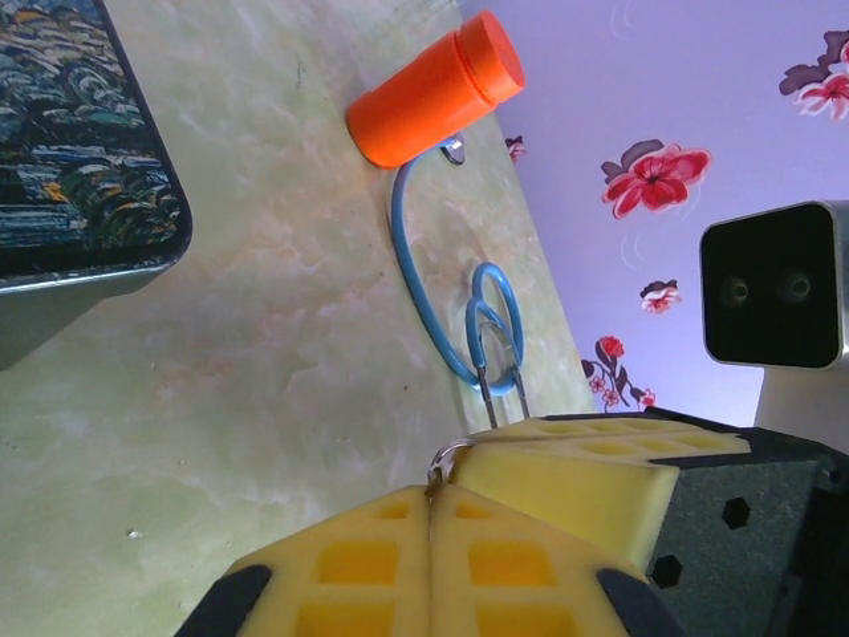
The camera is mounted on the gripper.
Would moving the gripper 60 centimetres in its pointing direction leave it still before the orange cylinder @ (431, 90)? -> No.
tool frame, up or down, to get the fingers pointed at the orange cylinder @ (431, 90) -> Up.
